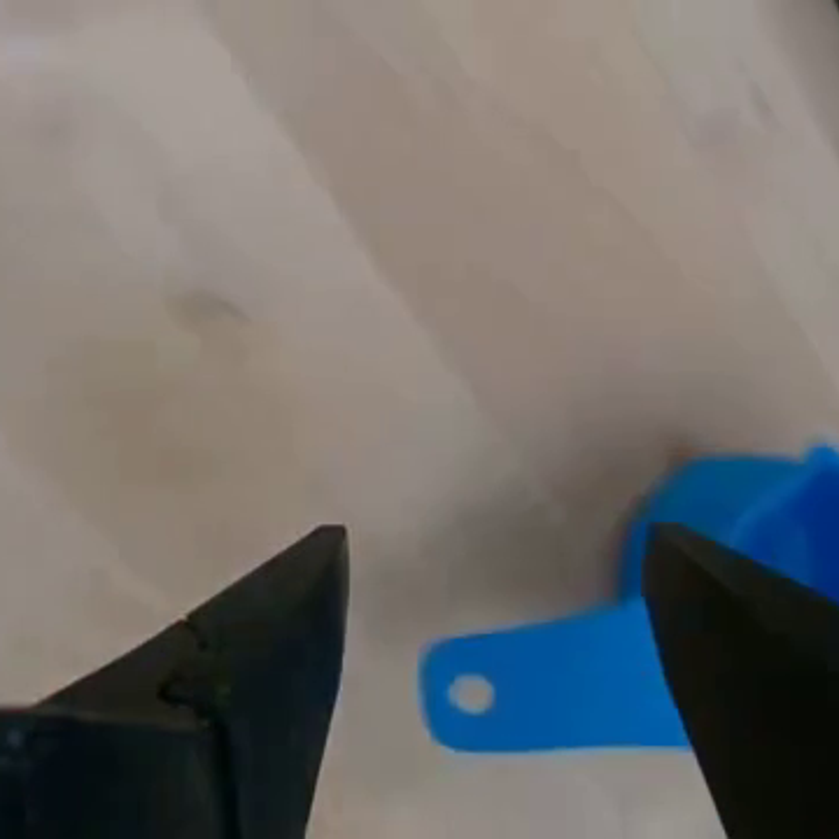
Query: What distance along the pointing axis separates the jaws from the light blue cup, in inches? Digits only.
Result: 3.7
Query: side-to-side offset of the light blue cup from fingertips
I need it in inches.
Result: right 4.0
